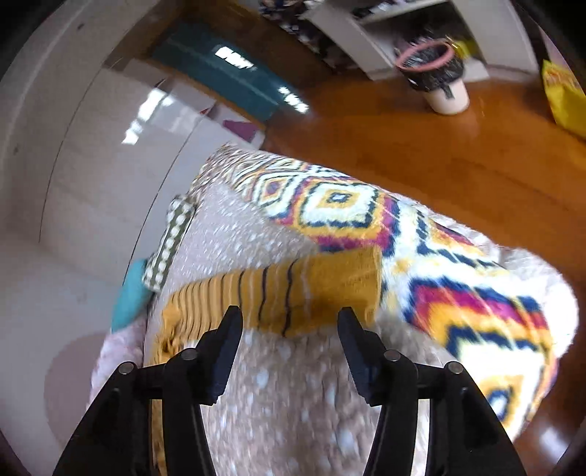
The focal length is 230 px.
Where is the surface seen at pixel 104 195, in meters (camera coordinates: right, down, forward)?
(-1.841, -0.563, 1.633)

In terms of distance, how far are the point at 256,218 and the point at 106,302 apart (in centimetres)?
242.6

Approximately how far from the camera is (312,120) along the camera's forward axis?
1.620 meters

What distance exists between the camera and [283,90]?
2499mm

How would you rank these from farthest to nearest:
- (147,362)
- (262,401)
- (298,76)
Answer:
(298,76) > (147,362) > (262,401)

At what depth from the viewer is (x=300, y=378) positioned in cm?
17.4

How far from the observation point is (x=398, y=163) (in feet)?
2.637

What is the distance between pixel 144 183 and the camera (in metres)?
1.801

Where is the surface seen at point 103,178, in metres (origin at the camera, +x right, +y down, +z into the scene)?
(-1.812, -0.718, 1.563)

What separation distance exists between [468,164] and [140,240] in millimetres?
2637

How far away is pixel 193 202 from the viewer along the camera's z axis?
2.853ft

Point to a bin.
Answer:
(435, 73)

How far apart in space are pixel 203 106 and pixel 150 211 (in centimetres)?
117.6

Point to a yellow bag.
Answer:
(564, 95)

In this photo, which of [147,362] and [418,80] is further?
[147,362]

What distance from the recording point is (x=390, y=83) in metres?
1.044

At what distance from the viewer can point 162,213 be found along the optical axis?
2008mm

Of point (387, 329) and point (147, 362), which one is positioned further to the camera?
point (147, 362)

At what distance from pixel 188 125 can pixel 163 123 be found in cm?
25.4
